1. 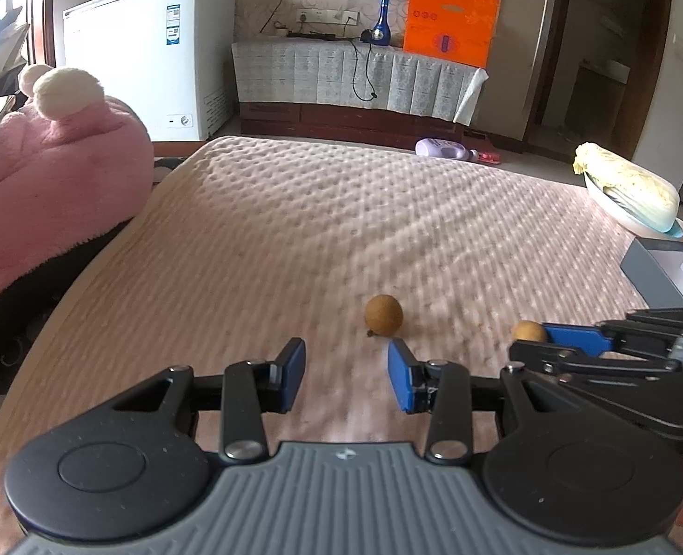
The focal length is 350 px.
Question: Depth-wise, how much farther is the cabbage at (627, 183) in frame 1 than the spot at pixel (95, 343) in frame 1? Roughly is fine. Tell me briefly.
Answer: About 7 in further away.

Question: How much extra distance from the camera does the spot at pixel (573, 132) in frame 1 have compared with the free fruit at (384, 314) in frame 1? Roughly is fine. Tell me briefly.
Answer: 96 in.

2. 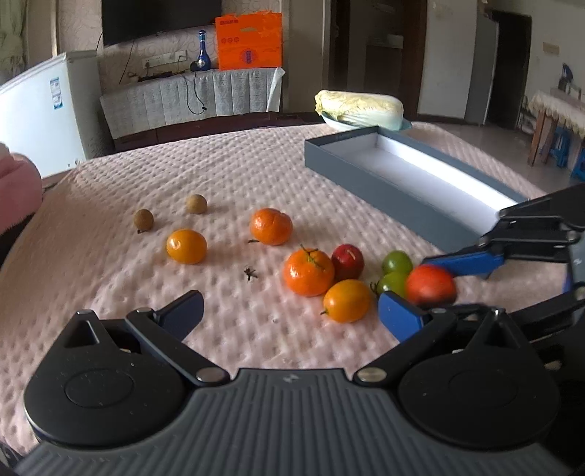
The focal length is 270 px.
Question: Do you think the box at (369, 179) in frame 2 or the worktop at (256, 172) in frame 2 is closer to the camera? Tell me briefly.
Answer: The box is closest.

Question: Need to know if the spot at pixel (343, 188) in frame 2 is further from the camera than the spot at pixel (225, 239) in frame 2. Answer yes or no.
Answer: yes

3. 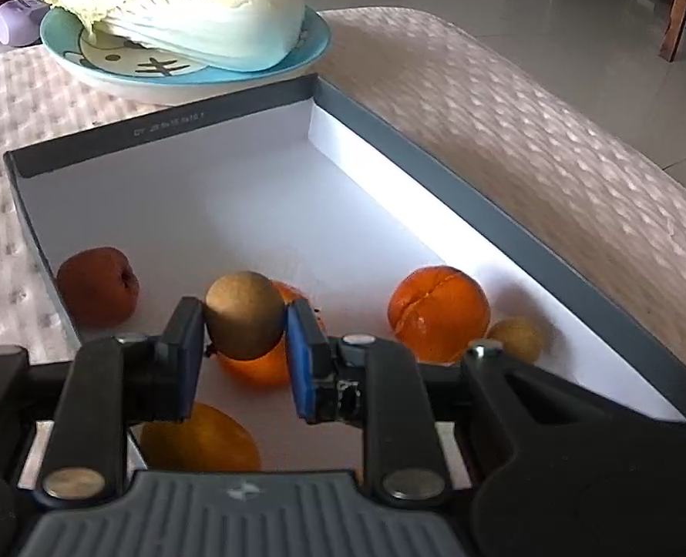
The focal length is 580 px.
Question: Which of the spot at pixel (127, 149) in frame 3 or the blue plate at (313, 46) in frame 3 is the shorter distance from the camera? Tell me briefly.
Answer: The spot at pixel (127, 149) in frame 3, by the look of it.

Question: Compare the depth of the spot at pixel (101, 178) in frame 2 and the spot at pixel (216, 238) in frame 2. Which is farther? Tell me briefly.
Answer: The spot at pixel (101, 178) in frame 2 is more distant.

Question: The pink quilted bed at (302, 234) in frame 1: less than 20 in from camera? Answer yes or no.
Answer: yes

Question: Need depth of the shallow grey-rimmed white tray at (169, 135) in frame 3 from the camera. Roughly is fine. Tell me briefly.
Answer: It's roughly 10 in from the lens.

